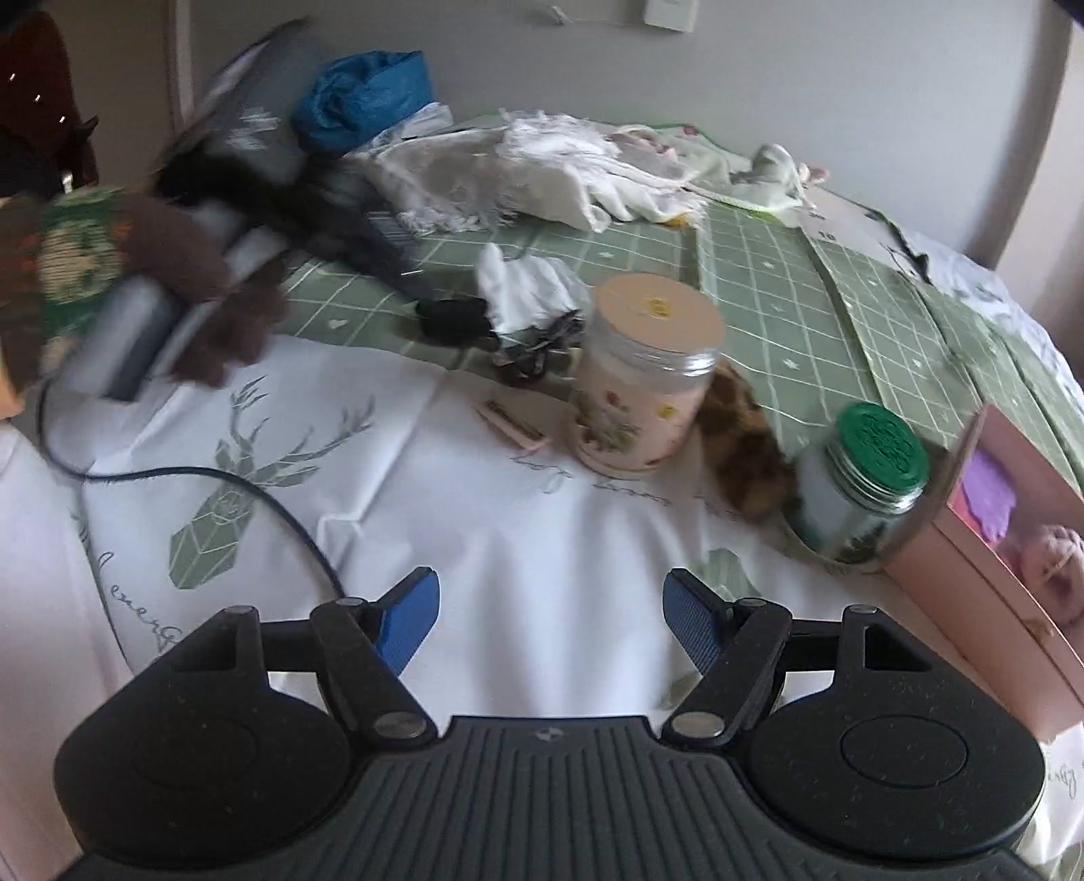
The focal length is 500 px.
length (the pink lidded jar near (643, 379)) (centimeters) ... 11.6
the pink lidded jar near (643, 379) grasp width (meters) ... 0.070
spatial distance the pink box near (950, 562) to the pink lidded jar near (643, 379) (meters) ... 0.212
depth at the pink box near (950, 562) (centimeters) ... 22.0
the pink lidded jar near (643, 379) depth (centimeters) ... 23.9
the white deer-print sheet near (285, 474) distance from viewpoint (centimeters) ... 25.9
